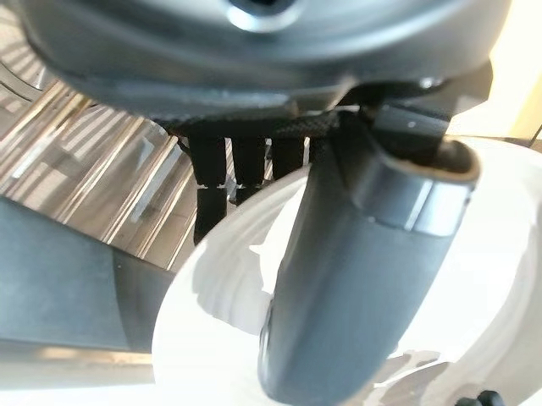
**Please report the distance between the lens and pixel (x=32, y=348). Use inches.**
About 3.1 inches.

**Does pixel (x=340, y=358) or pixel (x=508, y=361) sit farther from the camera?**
pixel (x=508, y=361)

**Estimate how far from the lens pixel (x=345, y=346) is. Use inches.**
The depth is 2.6 inches.

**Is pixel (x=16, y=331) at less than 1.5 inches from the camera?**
No.

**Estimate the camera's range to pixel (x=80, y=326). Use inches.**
The depth is 3.7 inches.

